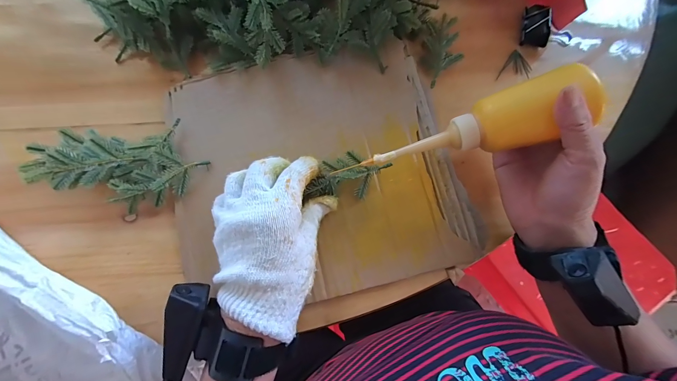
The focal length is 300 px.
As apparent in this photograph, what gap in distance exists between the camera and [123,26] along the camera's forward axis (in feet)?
1.000

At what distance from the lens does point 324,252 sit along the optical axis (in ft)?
0.919

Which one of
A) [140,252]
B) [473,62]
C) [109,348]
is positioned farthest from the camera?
[473,62]

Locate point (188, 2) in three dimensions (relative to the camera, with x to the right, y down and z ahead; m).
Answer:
(-0.155, -0.195, 0.306)

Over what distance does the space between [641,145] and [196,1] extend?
1209 millimetres

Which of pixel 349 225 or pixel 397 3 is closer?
pixel 349 225

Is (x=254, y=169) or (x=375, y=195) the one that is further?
(x=375, y=195)

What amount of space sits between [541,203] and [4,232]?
0.484 meters

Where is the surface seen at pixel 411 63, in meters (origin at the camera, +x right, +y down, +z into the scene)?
(0.080, -0.138, 0.323)

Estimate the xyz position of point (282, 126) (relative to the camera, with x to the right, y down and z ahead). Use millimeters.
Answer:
(-58, -66, 306)

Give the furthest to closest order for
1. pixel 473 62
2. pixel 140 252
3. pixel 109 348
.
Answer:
pixel 473 62 > pixel 140 252 > pixel 109 348

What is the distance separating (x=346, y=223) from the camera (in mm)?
285

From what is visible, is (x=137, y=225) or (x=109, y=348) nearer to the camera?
(x=109, y=348)

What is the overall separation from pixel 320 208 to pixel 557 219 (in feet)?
0.636

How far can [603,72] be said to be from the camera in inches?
13.00

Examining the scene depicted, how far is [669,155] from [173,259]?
3.847 ft

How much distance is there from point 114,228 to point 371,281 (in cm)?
25.9

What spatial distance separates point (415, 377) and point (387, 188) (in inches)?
6.36

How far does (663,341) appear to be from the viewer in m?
0.250

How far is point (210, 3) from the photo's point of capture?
0.301 meters

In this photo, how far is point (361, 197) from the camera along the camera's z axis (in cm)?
28.6

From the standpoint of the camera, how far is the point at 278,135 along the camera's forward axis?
0.305 meters

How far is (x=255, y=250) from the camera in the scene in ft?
0.707
